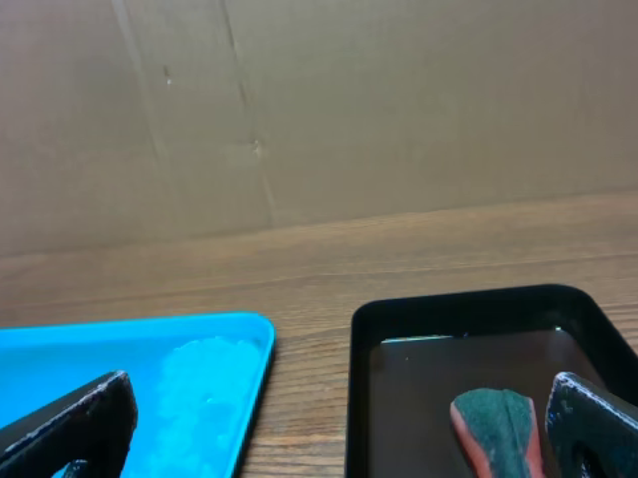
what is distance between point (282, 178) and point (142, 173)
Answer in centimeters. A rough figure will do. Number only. 21
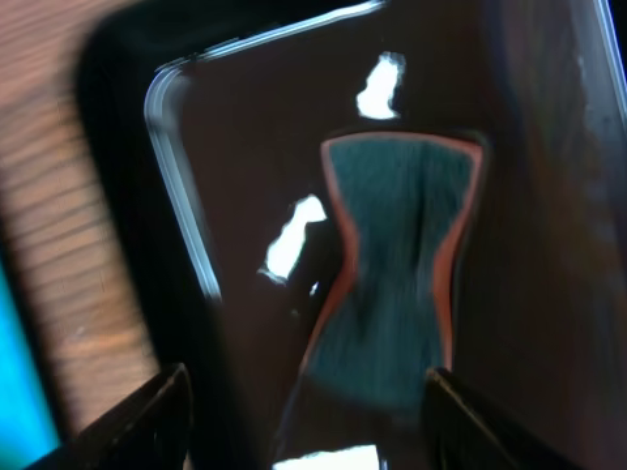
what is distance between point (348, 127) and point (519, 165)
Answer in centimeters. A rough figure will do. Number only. 6
